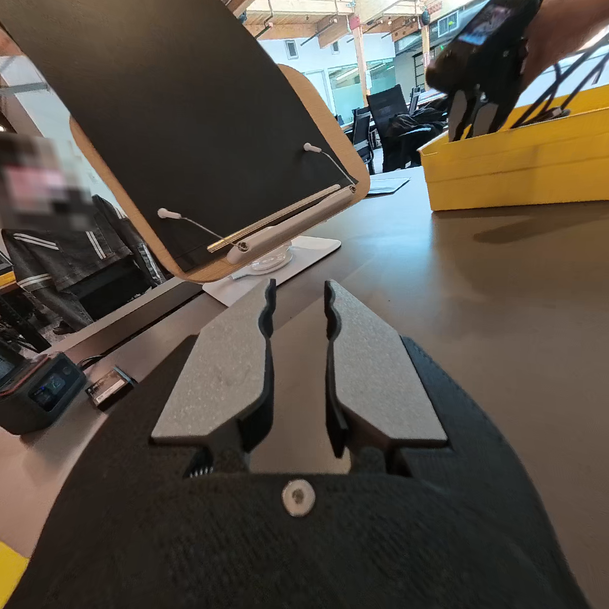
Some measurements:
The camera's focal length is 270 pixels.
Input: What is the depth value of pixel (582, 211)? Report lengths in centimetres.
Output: Roughly 33.7 cm from the viewpoint.
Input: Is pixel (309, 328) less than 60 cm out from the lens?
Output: Yes
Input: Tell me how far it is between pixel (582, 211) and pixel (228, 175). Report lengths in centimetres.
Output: 43.1 cm
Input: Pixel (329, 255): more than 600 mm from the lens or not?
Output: No
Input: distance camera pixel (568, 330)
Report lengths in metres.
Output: The camera is 0.204 m from pixel (568, 330).
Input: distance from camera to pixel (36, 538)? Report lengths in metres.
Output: 0.186 m, roughly.
